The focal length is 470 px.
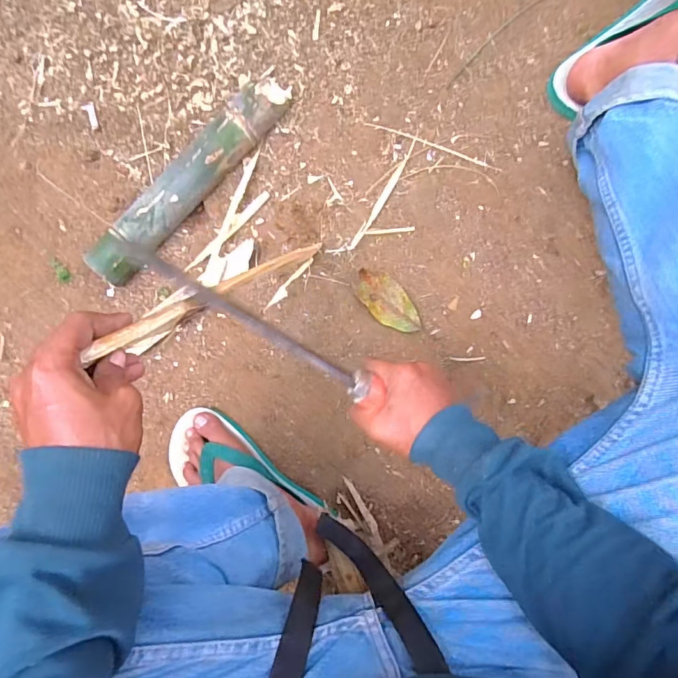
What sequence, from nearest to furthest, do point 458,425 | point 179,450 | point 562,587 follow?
1. point 562,587
2. point 458,425
3. point 179,450

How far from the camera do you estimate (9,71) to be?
65.5 centimetres

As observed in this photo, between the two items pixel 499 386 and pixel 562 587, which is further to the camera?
pixel 499 386

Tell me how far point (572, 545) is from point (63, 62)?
81.4 centimetres

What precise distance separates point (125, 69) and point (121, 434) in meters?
0.58

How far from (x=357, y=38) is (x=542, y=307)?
1.428 feet

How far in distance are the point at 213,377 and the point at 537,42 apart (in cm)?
62.7

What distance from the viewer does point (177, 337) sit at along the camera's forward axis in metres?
0.64

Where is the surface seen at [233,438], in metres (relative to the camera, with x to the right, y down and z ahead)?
(-0.133, 0.126, 0.597)

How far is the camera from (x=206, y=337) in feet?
2.09

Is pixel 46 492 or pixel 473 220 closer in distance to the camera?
pixel 46 492

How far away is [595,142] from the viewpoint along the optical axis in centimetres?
53.3

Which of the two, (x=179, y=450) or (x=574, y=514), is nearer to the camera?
(x=574, y=514)

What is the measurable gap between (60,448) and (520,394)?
0.53m

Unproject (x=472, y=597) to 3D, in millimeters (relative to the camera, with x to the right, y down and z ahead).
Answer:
(108, 208, 382)

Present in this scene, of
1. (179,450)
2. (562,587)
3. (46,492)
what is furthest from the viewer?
(179,450)

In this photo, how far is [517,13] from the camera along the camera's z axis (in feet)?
2.07

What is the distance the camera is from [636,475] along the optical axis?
0.36 meters

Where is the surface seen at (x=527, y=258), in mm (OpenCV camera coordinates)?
(252, -108, 630)

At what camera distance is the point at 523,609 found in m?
0.36

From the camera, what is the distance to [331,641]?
371 mm

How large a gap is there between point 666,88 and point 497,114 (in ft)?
0.64

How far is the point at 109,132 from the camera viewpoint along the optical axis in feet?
2.12
